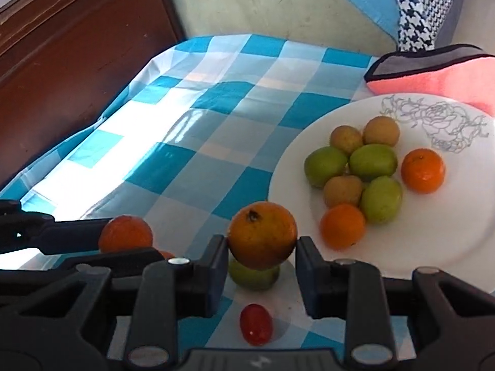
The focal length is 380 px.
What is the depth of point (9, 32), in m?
0.316
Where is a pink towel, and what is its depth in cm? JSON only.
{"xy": [469, 78], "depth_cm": 30.9}
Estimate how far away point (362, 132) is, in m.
0.314
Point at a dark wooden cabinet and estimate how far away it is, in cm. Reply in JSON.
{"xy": [10, 99], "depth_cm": 35.0}
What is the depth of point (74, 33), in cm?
40.0
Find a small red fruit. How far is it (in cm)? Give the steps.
Position in the image: (256, 324)
Endpoints: (240, 329), (273, 319)
Size in the image = sqrt((273 - 240)^2 + (329 - 319)^2) = 34 px
True size: about 2.0 cm
Depth = focal length * true size / size in the image = 380 * 2.0 / 34 = 22.4 cm
